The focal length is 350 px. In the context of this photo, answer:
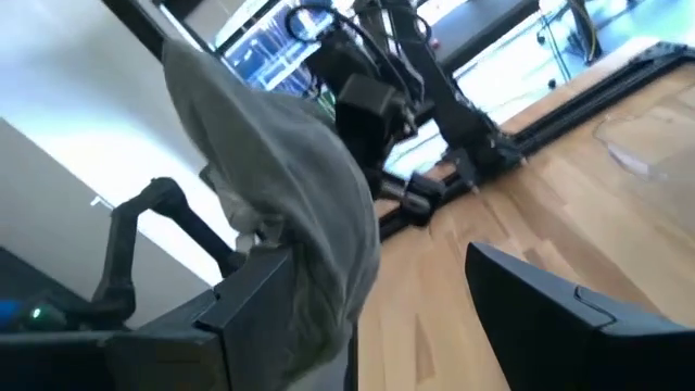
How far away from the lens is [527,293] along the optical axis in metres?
0.076

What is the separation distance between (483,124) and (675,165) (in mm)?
296

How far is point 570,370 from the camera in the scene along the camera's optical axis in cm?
6.4

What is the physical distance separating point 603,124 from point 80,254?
3.054m

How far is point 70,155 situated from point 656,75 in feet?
9.454

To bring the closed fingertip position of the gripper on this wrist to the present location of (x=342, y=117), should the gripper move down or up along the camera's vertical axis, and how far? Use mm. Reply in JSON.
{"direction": "up", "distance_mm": 87}

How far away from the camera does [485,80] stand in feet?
10.713

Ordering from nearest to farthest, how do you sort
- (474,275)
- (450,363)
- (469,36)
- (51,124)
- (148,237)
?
1. (474,275)
2. (450,363)
3. (469,36)
4. (51,124)
5. (148,237)

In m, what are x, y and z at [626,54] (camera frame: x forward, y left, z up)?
(0.737, -0.576, 0.299)

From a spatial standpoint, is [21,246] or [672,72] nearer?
[672,72]

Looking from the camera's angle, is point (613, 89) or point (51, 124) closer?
point (613, 89)

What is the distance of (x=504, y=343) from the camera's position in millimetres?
85

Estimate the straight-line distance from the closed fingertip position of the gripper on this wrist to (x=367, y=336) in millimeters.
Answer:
574

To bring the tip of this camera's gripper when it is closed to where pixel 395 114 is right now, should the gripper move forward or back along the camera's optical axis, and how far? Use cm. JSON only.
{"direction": "forward", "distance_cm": 19.1}

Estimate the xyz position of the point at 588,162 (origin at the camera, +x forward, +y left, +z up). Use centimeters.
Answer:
(60.0, -40.2, 5.8)

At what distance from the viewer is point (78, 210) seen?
7.594 ft

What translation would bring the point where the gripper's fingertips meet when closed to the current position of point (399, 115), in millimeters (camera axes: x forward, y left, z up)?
(194, -28, 88)

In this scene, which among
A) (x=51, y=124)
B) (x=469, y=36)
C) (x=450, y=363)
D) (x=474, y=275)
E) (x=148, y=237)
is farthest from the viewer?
(x=148, y=237)

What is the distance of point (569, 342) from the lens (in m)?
0.064

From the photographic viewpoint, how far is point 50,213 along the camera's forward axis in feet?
7.559

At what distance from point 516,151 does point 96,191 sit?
2.552m

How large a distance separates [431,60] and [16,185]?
276.7cm

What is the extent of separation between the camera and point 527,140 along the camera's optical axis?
732 mm

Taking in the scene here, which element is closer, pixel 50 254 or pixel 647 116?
pixel 647 116

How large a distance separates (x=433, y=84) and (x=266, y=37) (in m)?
3.043

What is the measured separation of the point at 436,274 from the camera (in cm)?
63.7

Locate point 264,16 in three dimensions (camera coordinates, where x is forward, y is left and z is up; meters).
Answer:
(3.163, 0.814, 1.622)
